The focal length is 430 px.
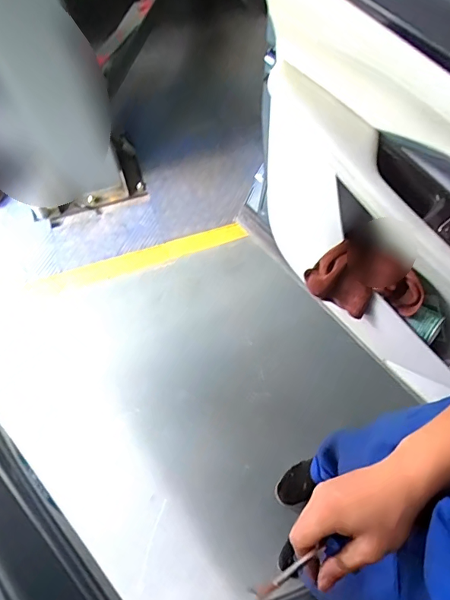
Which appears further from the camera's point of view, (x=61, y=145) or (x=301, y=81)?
(x=61, y=145)

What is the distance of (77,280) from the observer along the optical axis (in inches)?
67.07

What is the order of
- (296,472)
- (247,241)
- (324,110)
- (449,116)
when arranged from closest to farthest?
(449,116) → (324,110) → (296,472) → (247,241)

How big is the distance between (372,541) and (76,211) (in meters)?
1.726

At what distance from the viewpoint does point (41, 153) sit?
183.3cm

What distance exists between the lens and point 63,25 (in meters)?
1.569

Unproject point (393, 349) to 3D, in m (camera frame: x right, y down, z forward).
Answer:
(0.344, 0.102, 0.886)

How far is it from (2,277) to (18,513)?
115.7 centimetres

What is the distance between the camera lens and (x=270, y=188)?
0.937 meters

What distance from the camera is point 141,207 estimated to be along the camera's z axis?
183.0 cm

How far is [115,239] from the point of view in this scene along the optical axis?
173.3 centimetres

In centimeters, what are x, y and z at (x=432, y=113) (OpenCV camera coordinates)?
(29.2, -26.2, 60.9)

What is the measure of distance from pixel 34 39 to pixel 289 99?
1374mm

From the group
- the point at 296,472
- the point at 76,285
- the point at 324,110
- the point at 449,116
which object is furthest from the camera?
the point at 76,285

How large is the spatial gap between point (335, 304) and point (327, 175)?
0.955 feet

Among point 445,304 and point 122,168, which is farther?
point 122,168

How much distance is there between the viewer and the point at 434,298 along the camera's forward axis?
2.796 feet

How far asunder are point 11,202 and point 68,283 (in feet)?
1.529

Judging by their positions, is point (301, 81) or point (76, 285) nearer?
point (301, 81)

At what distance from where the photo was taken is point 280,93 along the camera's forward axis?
72.7 cm

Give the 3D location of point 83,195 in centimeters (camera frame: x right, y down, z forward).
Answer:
(-61.2, -45.1, 187.1)

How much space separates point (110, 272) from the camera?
1.715 metres

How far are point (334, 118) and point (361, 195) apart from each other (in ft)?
0.621
